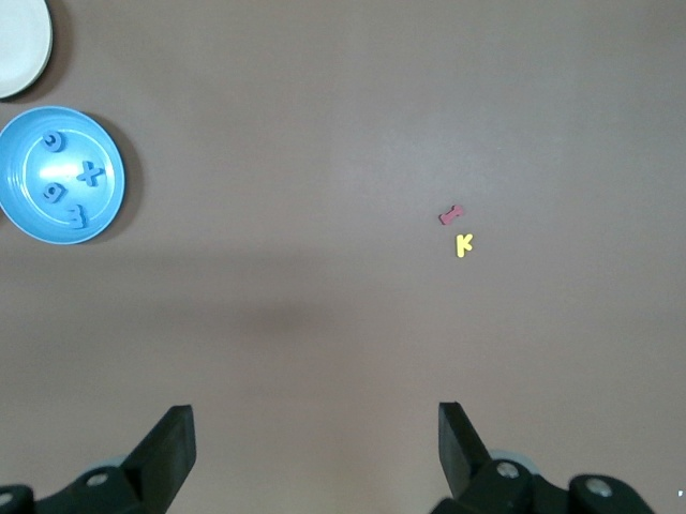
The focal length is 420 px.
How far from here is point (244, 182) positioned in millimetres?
611

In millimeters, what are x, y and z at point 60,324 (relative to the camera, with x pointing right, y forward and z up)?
(-454, 654, -106)

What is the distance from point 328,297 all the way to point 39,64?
529mm

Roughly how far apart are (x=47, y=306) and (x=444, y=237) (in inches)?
24.72

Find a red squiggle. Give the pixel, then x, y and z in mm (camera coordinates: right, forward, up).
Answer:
(452, 214), at (156, 604, 64)

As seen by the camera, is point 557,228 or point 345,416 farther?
point 345,416

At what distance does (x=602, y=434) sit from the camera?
0.642 m

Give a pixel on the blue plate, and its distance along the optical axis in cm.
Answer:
[27, 203], 61.2 cm

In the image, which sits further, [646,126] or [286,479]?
[286,479]

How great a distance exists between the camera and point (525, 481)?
0.100 m

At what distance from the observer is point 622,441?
25.29 inches

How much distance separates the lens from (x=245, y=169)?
23.97 inches

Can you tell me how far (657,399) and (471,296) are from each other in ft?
1.093

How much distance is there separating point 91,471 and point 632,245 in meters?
0.697

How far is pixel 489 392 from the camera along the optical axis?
2.101ft

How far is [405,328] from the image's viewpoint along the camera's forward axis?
2.073 ft

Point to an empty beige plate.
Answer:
[16, 44]

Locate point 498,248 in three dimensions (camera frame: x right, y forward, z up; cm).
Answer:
(22.6, 61.0, 1.4)

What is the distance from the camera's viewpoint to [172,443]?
5.06 inches
